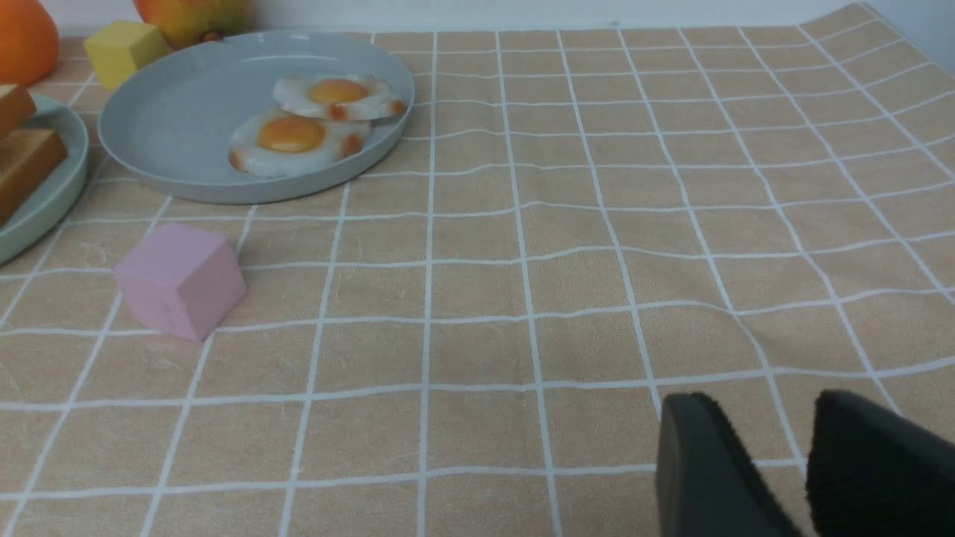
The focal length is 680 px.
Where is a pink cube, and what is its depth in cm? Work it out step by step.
Pixel: (177, 274)
Edge pixels: (140, 322), (225, 238)
Size in pixels = √((225 - 140)² + (322 - 238)²) = 120 px
Real size ≈ 5.4 cm
Depth = focal length × real size / size in pixels = 680 × 5.4 / 120 = 30.6 cm
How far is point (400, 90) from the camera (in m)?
0.446
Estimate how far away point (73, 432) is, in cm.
26.6
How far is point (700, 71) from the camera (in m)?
0.486
